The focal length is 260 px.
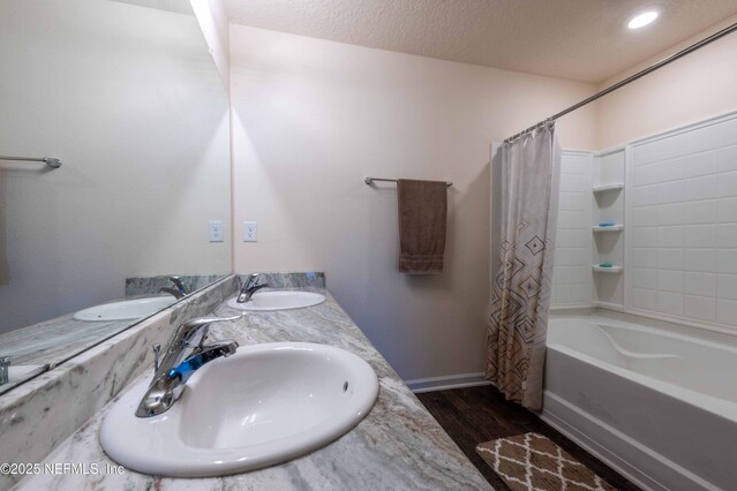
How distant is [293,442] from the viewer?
0.34m

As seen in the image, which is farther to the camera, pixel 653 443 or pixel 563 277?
pixel 563 277

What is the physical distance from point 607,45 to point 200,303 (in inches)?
107

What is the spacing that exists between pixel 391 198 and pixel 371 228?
9.5 inches

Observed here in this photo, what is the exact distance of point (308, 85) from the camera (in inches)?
64.0

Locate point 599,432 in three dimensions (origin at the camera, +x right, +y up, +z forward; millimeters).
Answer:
(1091, -886, 1252)

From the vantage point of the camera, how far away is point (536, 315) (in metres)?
1.58

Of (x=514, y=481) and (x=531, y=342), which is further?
(x=531, y=342)

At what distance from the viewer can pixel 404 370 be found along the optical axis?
178 centimetres

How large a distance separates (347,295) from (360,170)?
32.0 inches

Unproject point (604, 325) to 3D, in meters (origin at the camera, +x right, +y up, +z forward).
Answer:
(1.66, -0.56, 1.86)

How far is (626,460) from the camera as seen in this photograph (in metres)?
1.15

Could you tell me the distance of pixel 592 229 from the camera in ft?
6.74

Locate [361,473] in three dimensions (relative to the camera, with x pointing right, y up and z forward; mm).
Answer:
(-8, -265, 307)

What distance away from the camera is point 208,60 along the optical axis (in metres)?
1.19

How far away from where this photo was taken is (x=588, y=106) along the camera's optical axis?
2.12m

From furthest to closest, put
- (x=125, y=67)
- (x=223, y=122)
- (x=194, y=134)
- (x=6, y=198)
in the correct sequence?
(x=223, y=122)
(x=194, y=134)
(x=125, y=67)
(x=6, y=198)

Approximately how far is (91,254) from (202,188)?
67cm

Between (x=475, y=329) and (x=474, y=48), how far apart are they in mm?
1895

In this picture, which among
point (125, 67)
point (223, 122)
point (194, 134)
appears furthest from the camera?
point (223, 122)

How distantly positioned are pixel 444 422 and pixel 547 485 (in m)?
0.51

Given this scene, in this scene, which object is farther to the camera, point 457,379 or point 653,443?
point 457,379

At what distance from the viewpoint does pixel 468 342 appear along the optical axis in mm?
1883
